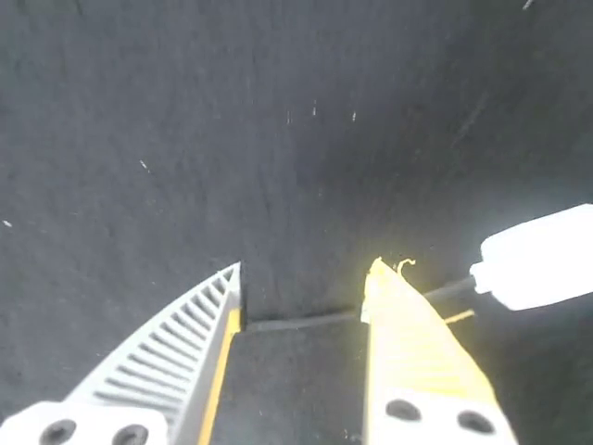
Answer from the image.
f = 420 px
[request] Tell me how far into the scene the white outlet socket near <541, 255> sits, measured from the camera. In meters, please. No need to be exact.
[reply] Approximately 0.17 meters.
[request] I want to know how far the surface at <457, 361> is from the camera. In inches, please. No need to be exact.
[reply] It's roughly 3 inches from the lens.
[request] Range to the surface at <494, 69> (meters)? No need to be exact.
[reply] Its depth is about 0.17 meters.
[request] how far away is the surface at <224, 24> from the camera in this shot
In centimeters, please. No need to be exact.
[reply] Approximately 16 centimeters.
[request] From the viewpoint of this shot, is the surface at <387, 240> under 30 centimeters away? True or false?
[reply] True.
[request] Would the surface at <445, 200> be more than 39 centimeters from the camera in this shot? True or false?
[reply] False.
